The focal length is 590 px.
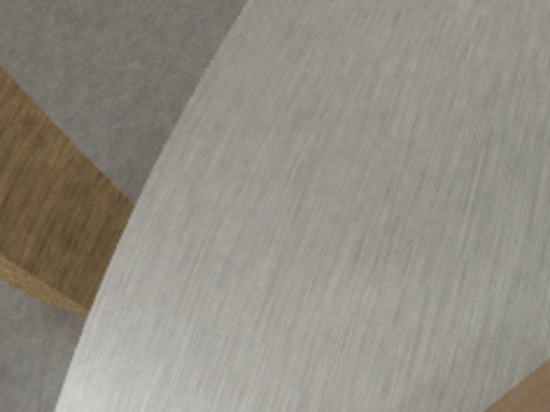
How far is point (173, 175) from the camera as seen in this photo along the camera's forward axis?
328 millimetres

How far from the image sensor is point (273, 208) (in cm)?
29.4

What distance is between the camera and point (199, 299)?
0.928ft

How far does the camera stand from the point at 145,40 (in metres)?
1.93

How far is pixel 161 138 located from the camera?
1653 millimetres

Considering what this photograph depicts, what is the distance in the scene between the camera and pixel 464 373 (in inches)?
8.75

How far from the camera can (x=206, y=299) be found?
281 millimetres
